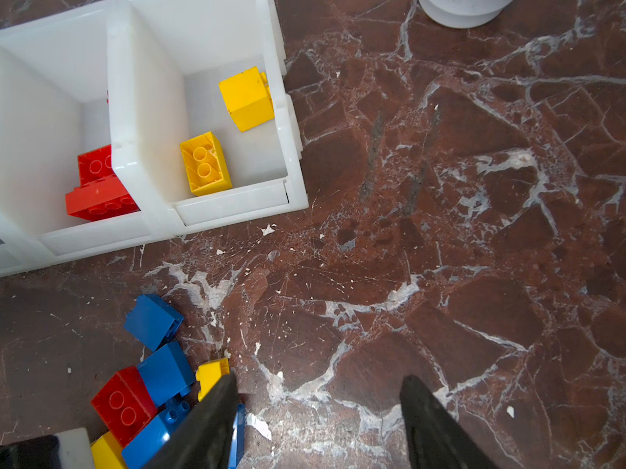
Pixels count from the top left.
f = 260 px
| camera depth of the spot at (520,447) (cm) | 20.0 |
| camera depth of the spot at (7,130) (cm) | 22.2 |
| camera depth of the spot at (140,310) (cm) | 23.9 |
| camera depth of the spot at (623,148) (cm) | 22.8 |
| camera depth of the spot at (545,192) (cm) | 22.9 |
